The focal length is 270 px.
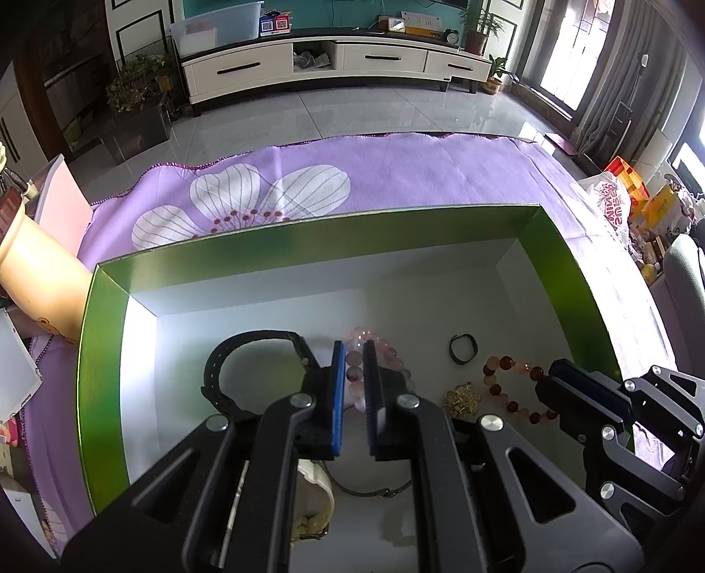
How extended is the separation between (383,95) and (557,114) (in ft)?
5.43

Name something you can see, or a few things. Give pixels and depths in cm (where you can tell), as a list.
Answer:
- green box (309, 234): 12.7 cm
- black strap (212, 375): 13.1 cm
- small black ring (461, 348)
- gold brooch (463, 397): 14.3 cm
- pink bead bracelet (390, 355)

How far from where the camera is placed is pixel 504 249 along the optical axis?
0.18m

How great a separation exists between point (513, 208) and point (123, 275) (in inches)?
9.18

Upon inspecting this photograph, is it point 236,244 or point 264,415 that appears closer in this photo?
point 264,415

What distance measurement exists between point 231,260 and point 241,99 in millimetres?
1605

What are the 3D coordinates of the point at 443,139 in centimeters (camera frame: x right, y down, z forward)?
(12.1, -18.5, 30.9)

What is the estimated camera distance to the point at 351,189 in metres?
0.24

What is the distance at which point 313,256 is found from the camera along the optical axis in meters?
0.14

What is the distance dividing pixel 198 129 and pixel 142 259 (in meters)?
1.46

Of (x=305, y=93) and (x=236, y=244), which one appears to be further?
(x=305, y=93)

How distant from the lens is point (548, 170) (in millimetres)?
313

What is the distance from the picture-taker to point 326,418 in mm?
75

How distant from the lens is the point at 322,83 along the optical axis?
4.274 ft

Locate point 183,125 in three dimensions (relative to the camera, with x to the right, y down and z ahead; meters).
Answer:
(-0.961, -0.872, 1.133)

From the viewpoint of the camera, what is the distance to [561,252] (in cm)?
13.1

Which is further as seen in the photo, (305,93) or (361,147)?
(305,93)

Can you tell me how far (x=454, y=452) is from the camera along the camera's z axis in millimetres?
56
